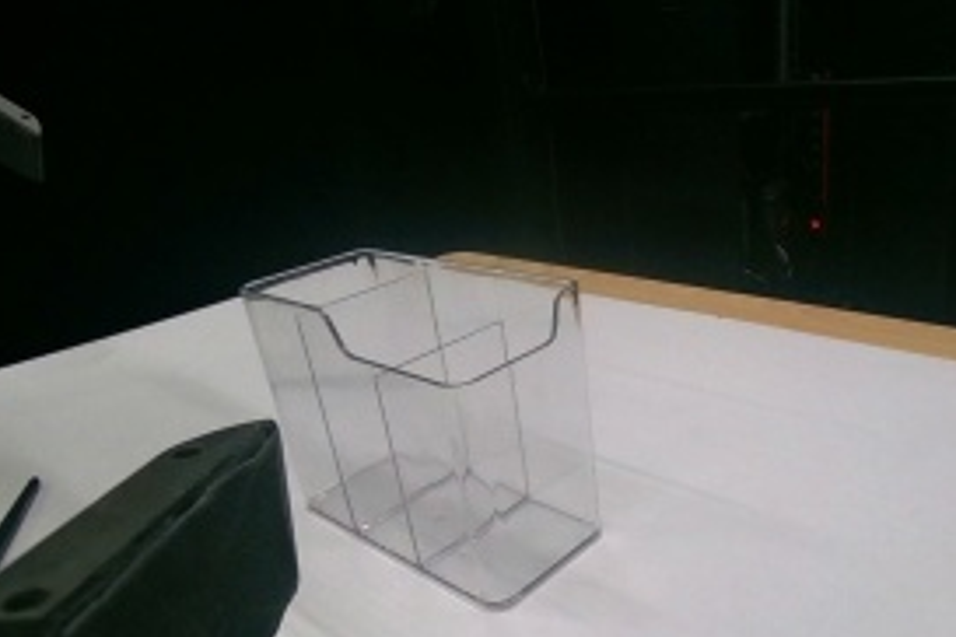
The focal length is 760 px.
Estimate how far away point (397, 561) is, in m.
0.296
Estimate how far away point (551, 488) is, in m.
0.271
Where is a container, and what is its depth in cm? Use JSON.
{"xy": [481, 481], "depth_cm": 24.4}
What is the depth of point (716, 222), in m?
1.707
